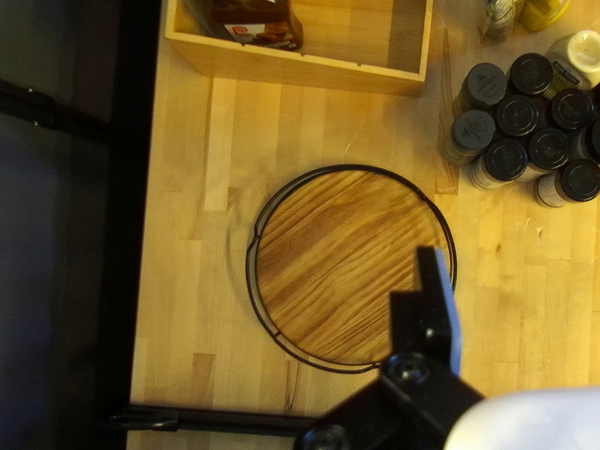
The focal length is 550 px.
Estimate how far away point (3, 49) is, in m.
0.65
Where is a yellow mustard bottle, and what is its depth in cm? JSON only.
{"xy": [542, 9], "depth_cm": 62.1}
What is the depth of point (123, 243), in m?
0.89
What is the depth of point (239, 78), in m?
0.68
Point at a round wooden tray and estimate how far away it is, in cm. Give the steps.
Position in the image: (343, 225)
Endpoints: (273, 337), (414, 185)
Apparent span = sqrt((414 - 273)^2 + (337 - 185)^2) = 207 px
Physical span: about 24.5 cm
Distance = focal length * physical span / apparent span = 550 * 24.5 / 207 = 65.1 cm
